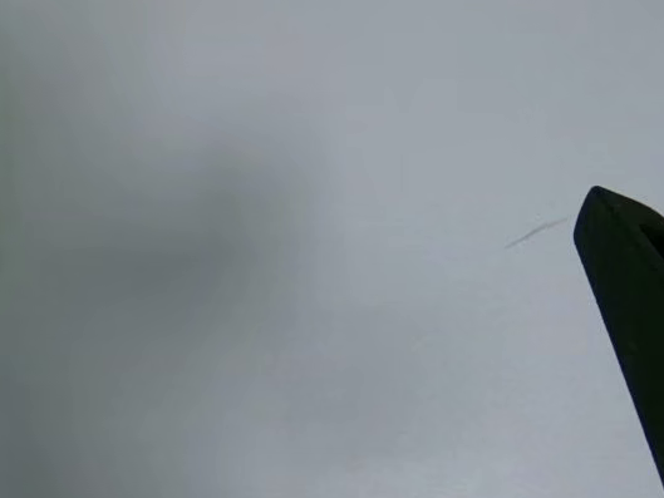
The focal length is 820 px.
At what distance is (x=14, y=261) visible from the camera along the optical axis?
0.279 m

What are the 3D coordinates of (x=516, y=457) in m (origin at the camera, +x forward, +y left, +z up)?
(0.291, -0.061, -0.071)

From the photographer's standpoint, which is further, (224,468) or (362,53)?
(362,53)

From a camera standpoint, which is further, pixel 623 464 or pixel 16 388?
pixel 623 464

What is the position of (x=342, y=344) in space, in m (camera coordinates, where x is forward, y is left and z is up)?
(0.289, -0.002, -0.033)

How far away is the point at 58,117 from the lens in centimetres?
28.6

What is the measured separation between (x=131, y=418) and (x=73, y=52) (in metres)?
0.135

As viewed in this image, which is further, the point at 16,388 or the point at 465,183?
the point at 465,183

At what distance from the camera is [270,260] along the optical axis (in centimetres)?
28.9

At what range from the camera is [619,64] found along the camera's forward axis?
12.23 inches

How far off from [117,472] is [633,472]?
176 millimetres

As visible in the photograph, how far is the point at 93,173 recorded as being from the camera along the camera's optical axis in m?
0.285

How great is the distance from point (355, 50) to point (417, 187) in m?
0.055

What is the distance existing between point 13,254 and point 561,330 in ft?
0.638

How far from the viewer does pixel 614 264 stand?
0.117m

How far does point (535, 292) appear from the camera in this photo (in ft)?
0.978

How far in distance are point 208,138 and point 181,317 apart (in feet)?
0.214

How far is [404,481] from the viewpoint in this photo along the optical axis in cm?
28.6

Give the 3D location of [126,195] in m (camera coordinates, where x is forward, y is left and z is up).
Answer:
(0.286, 0.074, 0.019)

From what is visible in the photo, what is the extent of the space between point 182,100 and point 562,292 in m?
0.150

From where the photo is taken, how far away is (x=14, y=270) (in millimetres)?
279
